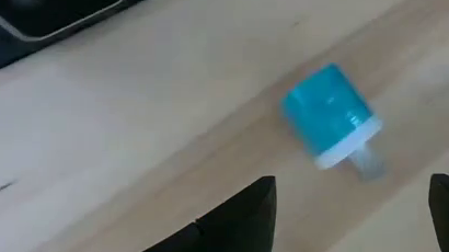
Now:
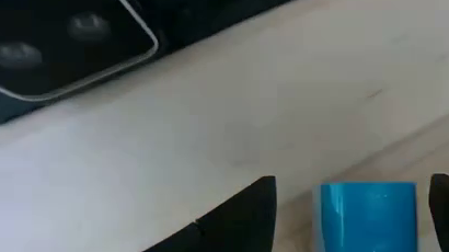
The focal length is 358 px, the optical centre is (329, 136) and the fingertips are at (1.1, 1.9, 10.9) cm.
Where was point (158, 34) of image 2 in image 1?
out of view
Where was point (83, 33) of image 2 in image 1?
out of view
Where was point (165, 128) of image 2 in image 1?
[139, 61]
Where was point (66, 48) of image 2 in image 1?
out of view
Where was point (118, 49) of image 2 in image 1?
out of view
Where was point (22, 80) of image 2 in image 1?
[28, 21]
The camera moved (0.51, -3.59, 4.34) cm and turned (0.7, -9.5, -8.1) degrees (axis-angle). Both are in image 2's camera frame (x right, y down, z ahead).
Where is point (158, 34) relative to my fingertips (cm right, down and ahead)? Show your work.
In image 1: out of view, so can't triangulate
Depth by eye: about 10.8 cm
Right of the camera = (x - centre x) * depth / focal length = (158 - 329) * 10.8 / 358 = -5.2 cm
Down from the camera = (y - centre y) * depth / focal length = (34 - 136) * 10.8 / 358 = -3.1 cm
Offset = (right, down, depth) - fingertips = (-5.2, -3.1, 10.8) - (1.1, 1.9, 10.9) = (-6.3, -5.0, -0.1) cm
Between the fingers? no
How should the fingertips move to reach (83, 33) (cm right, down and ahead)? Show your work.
In image 1: out of view, so can't triangulate
Depth by eye: about 9.1 cm
Right of the camera = (x - centre x) * depth / focal length = (83 - 329) * 9.1 / 358 = -6.3 cm
Down from the camera = (y - centre y) * depth / focal length = (33 - 136) * 9.1 / 358 = -2.6 cm
Offset = (right, down, depth) - fingertips = (-6.3, -2.6, 9.1) - (1.1, 1.9, 10.9) = (-7.4, -4.5, -1.8) cm
Between the fingers? no
